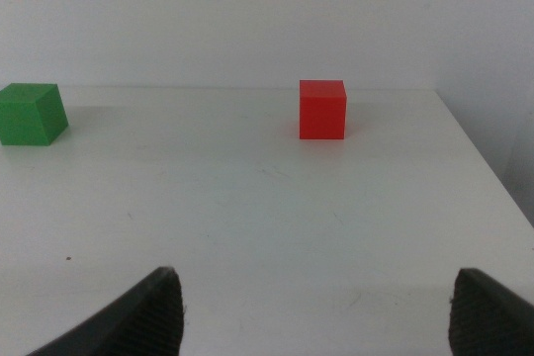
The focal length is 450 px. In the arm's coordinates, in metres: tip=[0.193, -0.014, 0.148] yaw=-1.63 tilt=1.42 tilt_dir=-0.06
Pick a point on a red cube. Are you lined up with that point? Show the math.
Red cube: pixel (323, 109)
Spot straight below the gripper: below the picture
Gap right in the picture ≈ 0.024 m
Gap up in the picture ≈ 0.364 m
Picture right, in the arm's axes = (cos(yaw), sin(yaw)) = (cos(-1.63), sin(-1.63)) = (-0.059, -0.998)
Picture up, in the arm's axes = (-sin(yaw), cos(yaw)) = (0.998, -0.059)
Move = gap right · picture right + gap up · picture up = 0.024 · (-0.059, -0.998) + 0.364 · (0.998, -0.059) = (0.362, -0.045) m
Target = tip + move = (0.193, -0.014) + (0.362, -0.045) = (0.555, -0.059) m
Length of the move = √(0.362² + (-0.045)²) = 0.365 m
Lined up (within 0.02 m)? 0.365 ≥ 0.02, so no
